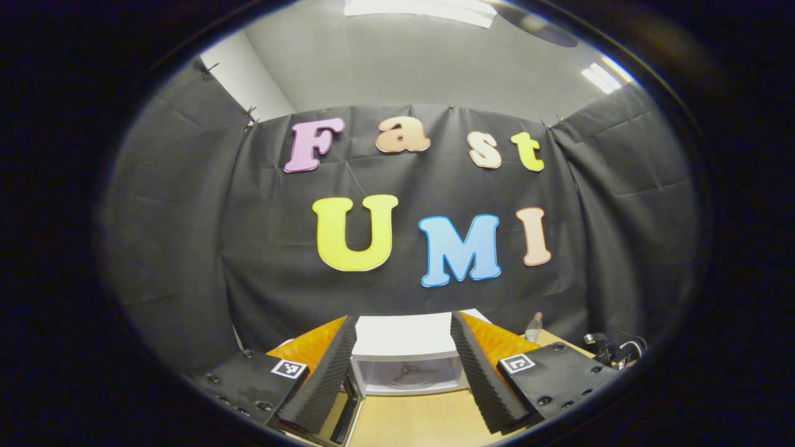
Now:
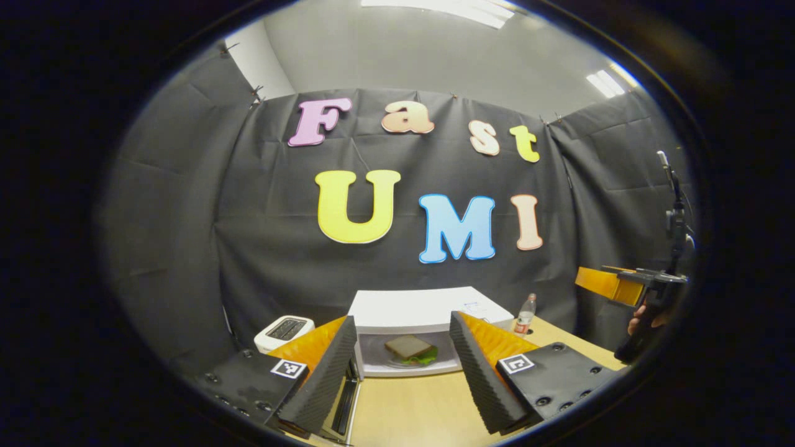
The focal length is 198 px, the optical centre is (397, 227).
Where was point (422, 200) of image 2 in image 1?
[422, 223]
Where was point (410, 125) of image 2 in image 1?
[406, 143]
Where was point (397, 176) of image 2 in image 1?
[394, 200]
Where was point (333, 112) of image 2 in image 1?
[326, 133]
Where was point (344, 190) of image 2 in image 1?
[341, 218]
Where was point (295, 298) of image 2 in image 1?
[302, 322]
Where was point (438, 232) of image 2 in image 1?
[440, 255]
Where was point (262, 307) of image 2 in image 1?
[271, 329]
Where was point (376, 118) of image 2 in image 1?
[370, 138]
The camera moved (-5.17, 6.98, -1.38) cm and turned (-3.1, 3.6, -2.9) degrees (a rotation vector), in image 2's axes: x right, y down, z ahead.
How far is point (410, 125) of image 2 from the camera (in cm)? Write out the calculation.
In image 1: (406, 143)
Lens distortion: too large to triangulate
Estimated depth ~ 83.6 cm
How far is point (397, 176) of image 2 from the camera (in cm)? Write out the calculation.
In image 1: (394, 200)
Lens distortion: too large to triangulate
Estimated depth ~ 80.8 cm
